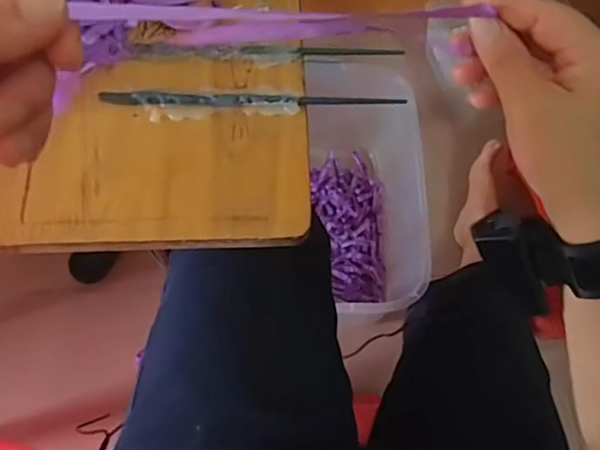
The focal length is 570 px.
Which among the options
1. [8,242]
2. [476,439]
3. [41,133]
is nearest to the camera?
[41,133]

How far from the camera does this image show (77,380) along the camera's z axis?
1137mm

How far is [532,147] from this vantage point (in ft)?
0.988

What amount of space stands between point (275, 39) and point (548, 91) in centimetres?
25.2

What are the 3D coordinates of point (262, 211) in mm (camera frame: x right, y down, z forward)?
(-26, -11, 408)

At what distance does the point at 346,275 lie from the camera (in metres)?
1.123

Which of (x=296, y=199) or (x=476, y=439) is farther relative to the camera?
(x=476, y=439)

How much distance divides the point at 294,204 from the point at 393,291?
73.9 centimetres

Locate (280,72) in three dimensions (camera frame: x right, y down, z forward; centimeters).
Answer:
(-1.5, -12.5, 45.6)

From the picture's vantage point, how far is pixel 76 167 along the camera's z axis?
0.416 metres

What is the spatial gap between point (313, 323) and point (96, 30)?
33.9 cm

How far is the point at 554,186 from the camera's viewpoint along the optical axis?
302mm

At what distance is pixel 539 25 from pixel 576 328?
0.193m

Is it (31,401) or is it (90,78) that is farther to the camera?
(31,401)

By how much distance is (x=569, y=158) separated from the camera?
291mm

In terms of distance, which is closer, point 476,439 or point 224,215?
point 224,215

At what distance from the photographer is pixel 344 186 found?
120.7cm

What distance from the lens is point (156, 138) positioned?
42.8 centimetres

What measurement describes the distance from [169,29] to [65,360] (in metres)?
0.869

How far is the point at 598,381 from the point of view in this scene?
0.362m

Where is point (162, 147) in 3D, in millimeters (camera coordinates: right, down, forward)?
(-103, -59, 425)

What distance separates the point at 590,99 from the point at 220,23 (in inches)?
12.13

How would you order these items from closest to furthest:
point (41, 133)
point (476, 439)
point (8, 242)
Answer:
1. point (41, 133)
2. point (8, 242)
3. point (476, 439)
